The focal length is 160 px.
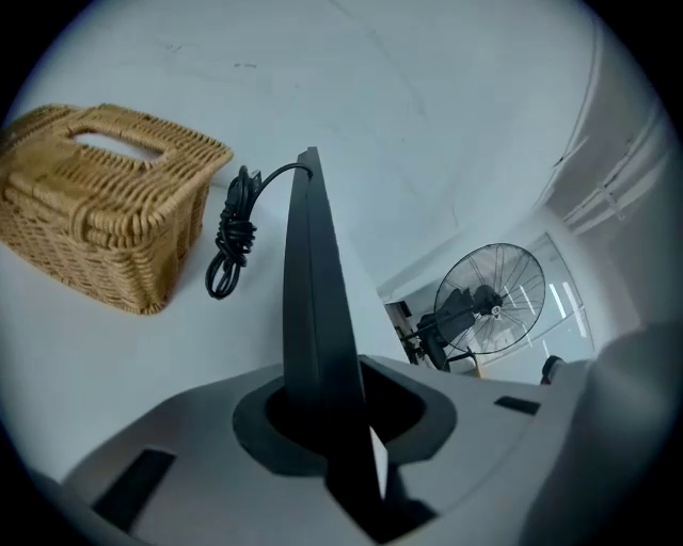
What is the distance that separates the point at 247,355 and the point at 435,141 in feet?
1.701

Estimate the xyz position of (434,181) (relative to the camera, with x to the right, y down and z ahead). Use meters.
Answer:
(0.273, -0.266, 0.393)

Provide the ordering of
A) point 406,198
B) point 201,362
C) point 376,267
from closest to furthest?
1. point 201,362
2. point 406,198
3. point 376,267

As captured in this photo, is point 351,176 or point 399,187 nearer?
point 351,176

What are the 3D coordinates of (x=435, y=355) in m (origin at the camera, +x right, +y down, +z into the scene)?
(0.951, 0.831, 1.372)

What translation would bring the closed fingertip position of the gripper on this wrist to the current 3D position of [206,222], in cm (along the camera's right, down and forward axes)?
(-19.8, -12.5, 7.4)

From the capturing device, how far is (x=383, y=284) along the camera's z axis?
115.4 centimetres

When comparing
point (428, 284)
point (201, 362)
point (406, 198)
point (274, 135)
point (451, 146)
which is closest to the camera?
point (201, 362)

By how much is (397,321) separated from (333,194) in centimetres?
214.4

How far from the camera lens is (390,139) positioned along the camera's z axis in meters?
0.249

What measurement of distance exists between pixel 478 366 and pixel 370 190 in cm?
190.9

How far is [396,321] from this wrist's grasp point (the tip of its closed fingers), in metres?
2.229

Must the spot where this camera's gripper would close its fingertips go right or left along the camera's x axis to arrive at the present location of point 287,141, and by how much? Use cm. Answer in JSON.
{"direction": "left", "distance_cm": 9.0}

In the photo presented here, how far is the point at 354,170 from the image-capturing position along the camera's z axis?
0.961ft

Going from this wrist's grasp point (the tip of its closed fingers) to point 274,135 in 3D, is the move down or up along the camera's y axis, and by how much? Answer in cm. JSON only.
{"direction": "up", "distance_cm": 25.8}

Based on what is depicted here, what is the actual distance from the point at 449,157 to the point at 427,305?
2.172 metres

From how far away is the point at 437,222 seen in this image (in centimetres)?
62.0

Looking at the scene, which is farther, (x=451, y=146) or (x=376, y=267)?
(x=376, y=267)

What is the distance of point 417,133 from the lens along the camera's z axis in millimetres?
248

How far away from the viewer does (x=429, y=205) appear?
0.491 metres

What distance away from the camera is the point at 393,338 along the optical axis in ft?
1.162

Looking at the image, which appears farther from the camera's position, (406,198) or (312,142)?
(406,198)

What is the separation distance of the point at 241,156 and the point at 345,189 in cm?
21.3

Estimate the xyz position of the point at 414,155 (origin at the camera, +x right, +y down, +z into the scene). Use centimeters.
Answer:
(16.6, -26.5, 29.6)

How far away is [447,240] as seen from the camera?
2.831 feet

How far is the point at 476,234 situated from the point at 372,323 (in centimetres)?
120.2

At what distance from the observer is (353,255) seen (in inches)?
16.77
